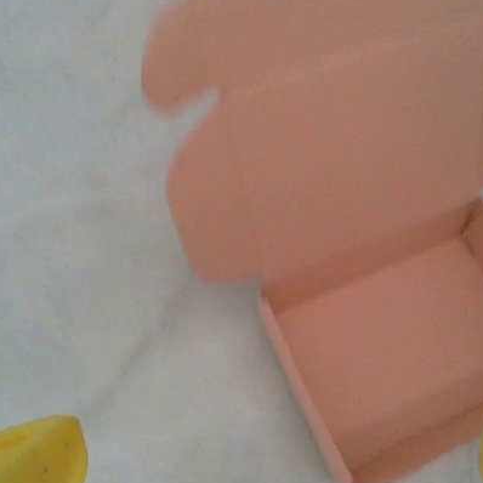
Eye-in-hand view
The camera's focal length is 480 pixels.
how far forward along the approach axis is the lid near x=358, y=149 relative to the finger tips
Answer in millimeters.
roughly 164 millimeters
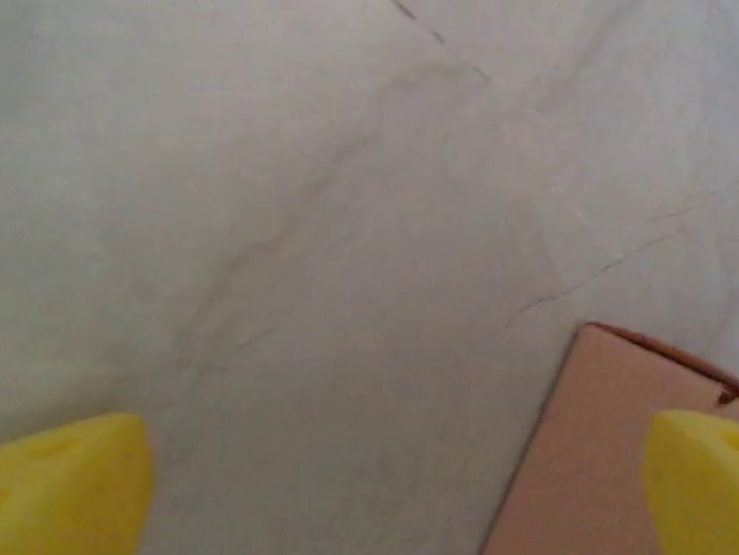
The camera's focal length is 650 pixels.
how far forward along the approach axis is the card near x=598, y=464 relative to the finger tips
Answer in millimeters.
roughly 31 millimeters
